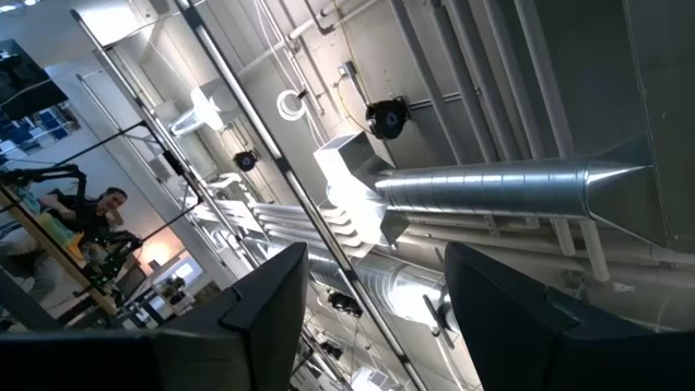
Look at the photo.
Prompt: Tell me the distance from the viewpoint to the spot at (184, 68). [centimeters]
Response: 370 centimeters.

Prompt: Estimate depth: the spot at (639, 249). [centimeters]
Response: 171 centimeters.

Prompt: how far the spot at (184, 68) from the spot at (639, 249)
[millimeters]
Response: 4053 millimeters.

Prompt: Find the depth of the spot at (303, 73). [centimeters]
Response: 271 centimeters.

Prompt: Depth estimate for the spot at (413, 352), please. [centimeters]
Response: 360 centimeters.

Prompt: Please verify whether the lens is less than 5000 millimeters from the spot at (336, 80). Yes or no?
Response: Yes.

